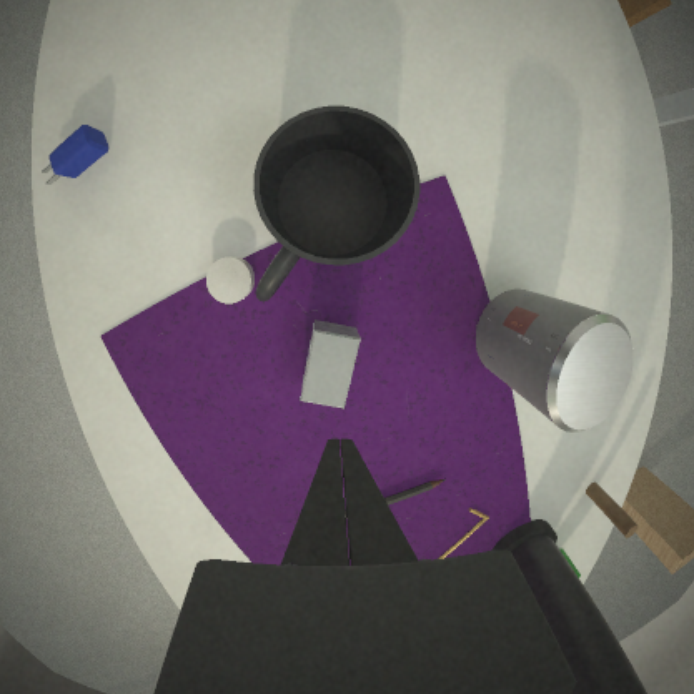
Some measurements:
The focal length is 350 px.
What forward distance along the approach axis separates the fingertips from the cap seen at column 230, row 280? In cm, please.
8.7 centimeters
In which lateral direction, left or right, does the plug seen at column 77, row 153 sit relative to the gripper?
left
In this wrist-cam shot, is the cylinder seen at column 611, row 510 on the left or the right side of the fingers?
right
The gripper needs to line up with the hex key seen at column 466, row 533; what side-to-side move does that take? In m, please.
right: 0.149 meters
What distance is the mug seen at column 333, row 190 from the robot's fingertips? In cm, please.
16.7 centimeters
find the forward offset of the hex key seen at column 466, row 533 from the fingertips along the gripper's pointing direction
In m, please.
0.100 meters
